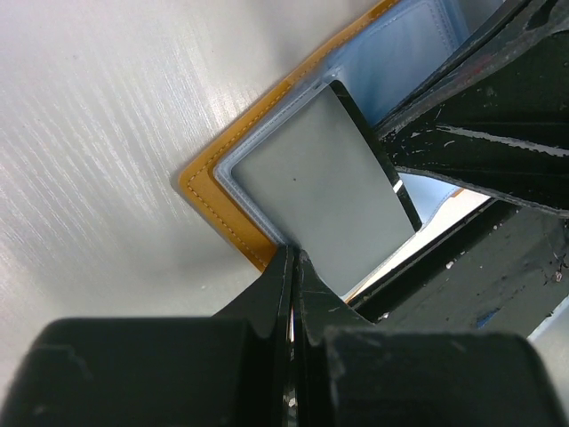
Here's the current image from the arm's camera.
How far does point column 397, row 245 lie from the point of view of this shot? 0.168 m
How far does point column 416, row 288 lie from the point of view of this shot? 0.204 m
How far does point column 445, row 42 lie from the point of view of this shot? 0.163 m
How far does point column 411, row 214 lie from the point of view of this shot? 0.165 m
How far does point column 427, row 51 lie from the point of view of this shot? 0.159 m
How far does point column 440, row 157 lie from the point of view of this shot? 0.134 m
